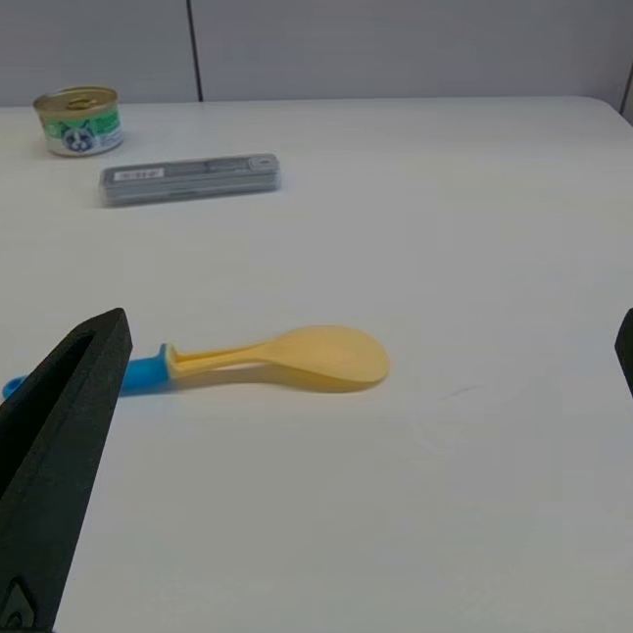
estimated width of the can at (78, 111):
2.7 inches
